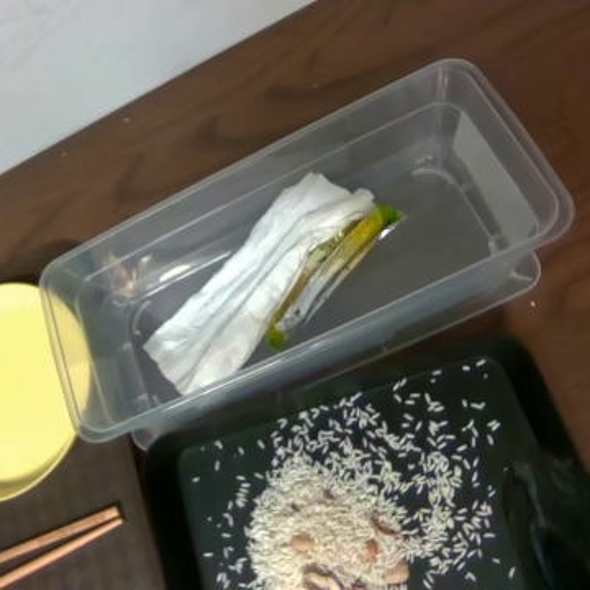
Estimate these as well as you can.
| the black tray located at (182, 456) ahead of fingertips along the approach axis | 9.8 inches |
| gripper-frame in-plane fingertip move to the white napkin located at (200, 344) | 1.1 inches left; 5.3 inches down |
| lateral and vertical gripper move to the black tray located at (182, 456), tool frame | 1.6 inches left; 8.4 inches down |
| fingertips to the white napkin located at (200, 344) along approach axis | 11.2 inches |
